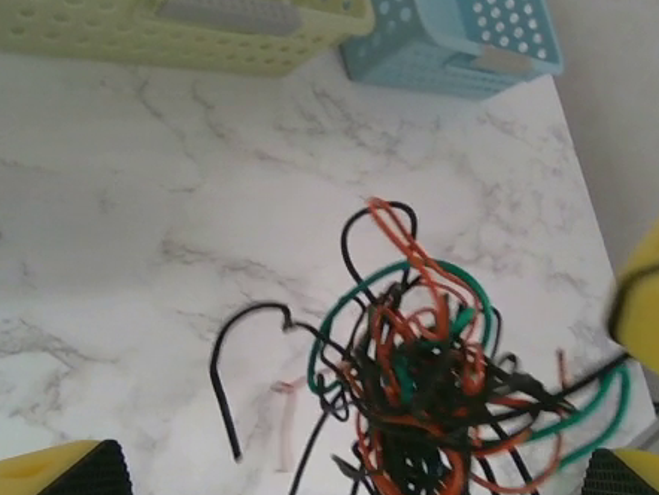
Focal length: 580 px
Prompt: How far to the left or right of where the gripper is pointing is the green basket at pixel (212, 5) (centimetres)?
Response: Lining my fingers up with the green basket at pixel (212, 5) takes a sideways move of 6.9 centimetres to the left.

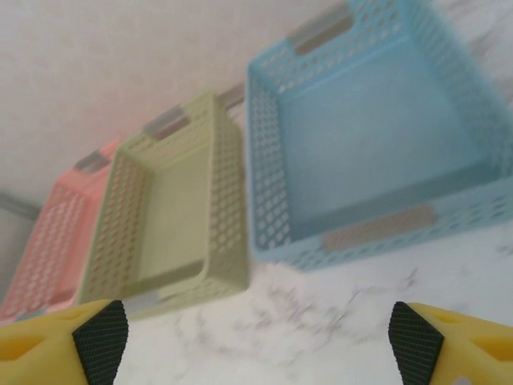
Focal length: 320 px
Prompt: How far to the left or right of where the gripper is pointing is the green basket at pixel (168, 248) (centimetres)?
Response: Lining my fingers up with the green basket at pixel (168, 248) takes a sideways move of 13.1 centimetres to the left.

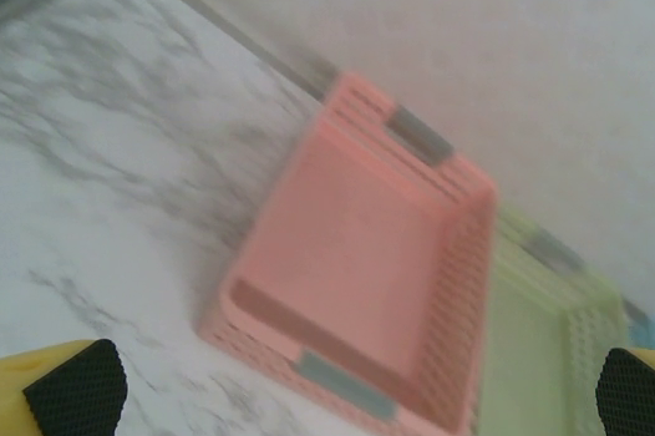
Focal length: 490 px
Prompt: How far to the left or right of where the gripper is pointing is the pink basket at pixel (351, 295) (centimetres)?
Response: Lining my fingers up with the pink basket at pixel (351, 295) takes a sideways move of 1.1 centimetres to the left.

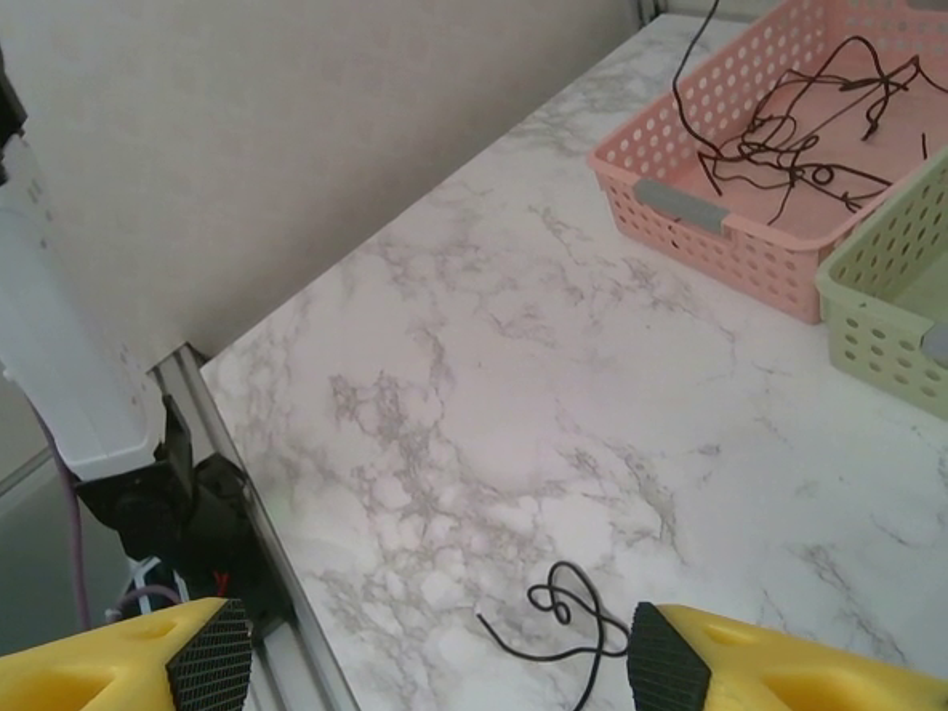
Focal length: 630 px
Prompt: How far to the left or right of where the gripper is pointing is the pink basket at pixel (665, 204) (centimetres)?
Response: Lining my fingers up with the pink basket at pixel (665, 204) takes a sideways move of 15.7 centimetres to the right.

